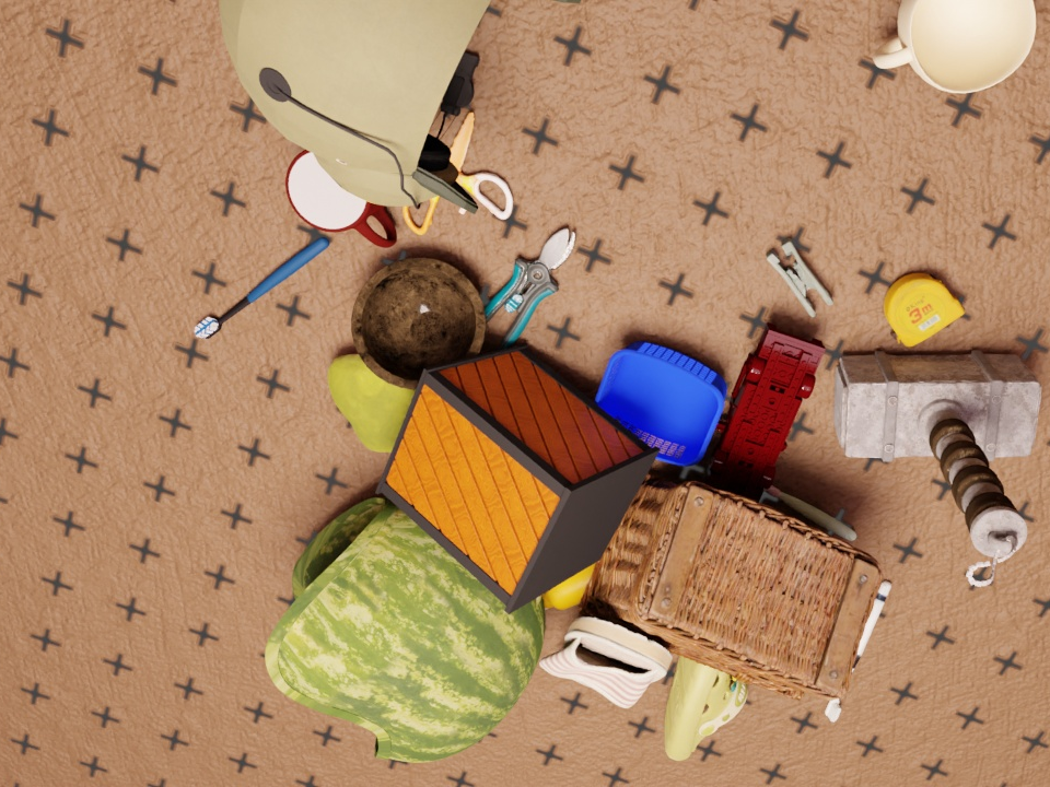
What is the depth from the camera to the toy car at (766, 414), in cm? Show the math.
Edge pixels: (792, 335), (732, 492)
Actual size parallel to the image plane ~ 16.1 cm
Size in pixels = sqrt((792 - 732)**2 + (492 - 335)**2) = 168 px
Focal length ~ 1000 px
Depth = focal length * actual size / size in pixels = 1000 * 16.1 / 168 = 95.8 cm
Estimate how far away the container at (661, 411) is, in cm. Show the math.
Edge pixels: (603, 375), (717, 426)
Actual size parallel to the image plane ~ 11.9 cm
Size in pixels = sqrt((717 - 603)**2 + (426 - 375)**2) = 125 px
Depth = focal length * actual size / size in pixels = 1000 * 11.9 / 125 = 95.2 cm
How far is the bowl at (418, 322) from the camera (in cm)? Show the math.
Edge pixels: (351, 321), (486, 321)
Actual size parallel to the image plane ~ 12.6 cm
Size in pixels = 486 - 351 = 135 px
Depth = focal length * actual size / size in pixels = 1000 * 12.6 / 135 = 93.3 cm
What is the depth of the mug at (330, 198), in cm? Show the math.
Edge pixels: (287, 169), (393, 245)
Actual size parallel to the image plane ~ 11.5 cm
Size in pixels = sqrt((393 - 287)**2 + (245 - 169)**2) = 130 px
Depth = focal length * actual size / size in pixels = 1000 * 11.5 / 130 = 88.5 cm
